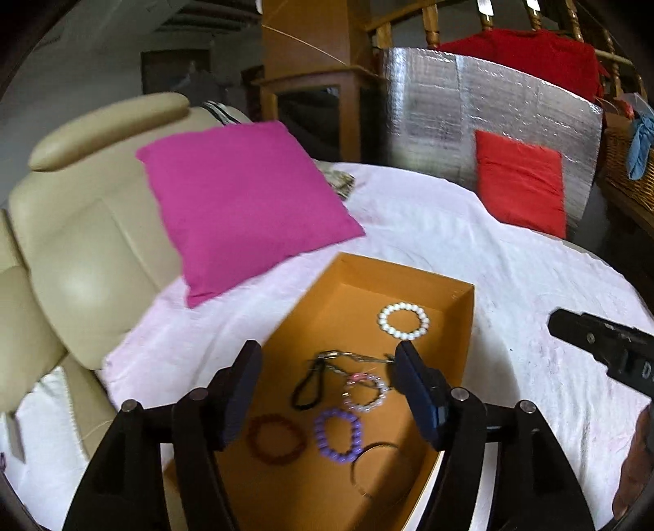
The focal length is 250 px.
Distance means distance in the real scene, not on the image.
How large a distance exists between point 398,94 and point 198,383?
114.8 centimetres

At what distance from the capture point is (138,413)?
0.06 metres

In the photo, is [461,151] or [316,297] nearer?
[316,297]

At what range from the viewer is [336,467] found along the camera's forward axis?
0.19 metres

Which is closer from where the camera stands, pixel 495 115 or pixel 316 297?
pixel 316 297

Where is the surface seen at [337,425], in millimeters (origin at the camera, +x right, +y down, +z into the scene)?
(13, 147, 225)

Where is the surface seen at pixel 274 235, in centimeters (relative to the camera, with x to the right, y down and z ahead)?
(-8.9, -7.9, 43.0)

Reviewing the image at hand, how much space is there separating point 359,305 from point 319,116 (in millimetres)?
812

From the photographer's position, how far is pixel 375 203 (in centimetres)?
62.0

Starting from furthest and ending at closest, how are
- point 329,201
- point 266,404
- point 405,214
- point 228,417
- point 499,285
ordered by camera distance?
point 405,214 → point 329,201 → point 499,285 → point 266,404 → point 228,417

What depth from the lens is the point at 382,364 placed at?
0.904 feet

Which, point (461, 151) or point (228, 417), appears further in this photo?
point (461, 151)

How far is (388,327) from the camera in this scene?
1.024 feet

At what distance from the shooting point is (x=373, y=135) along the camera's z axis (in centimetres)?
92.1

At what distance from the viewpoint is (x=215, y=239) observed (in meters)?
0.38

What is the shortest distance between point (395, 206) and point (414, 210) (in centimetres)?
5.2

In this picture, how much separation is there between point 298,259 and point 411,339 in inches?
10.24

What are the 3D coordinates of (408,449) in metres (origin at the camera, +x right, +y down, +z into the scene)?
(0.082, 0.167, 0.197)

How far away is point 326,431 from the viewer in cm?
22.1

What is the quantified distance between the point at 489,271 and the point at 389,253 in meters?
0.21

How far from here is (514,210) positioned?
0.66 m

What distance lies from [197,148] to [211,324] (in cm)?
33.9

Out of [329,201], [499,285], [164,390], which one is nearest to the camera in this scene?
[164,390]
